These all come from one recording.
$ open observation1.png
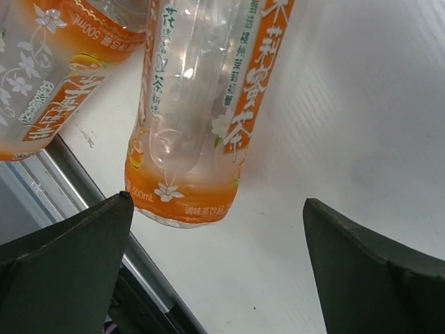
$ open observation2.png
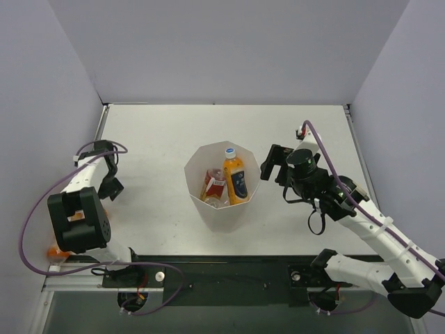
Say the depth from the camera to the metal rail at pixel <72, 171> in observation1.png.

11.5 in

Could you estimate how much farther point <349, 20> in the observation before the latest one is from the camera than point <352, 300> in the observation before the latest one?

2.3 in

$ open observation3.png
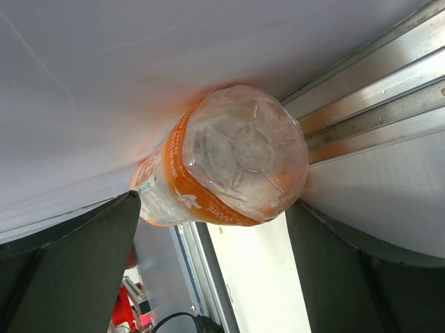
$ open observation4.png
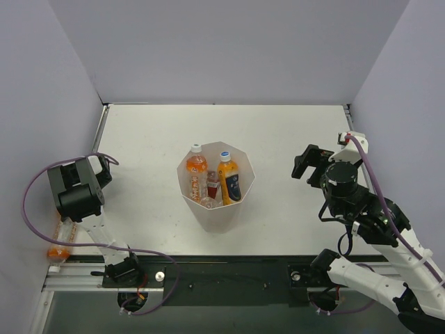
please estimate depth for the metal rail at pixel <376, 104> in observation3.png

4.7 in

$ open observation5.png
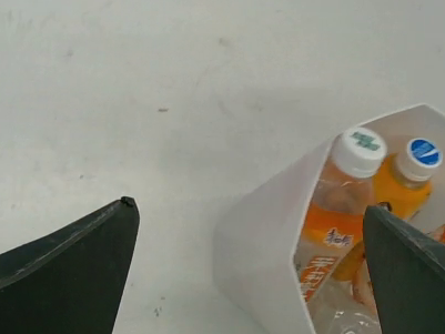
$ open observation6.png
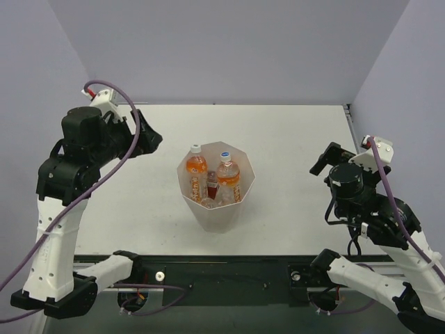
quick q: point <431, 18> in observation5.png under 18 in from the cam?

no

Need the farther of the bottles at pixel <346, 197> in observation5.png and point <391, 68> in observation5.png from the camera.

point <391, 68> in observation5.png

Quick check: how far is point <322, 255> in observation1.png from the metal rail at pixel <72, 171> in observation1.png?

9.7 in

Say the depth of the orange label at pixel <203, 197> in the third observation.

4.3 in

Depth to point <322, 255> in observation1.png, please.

4.7 in

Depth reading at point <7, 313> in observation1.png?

2.7 in

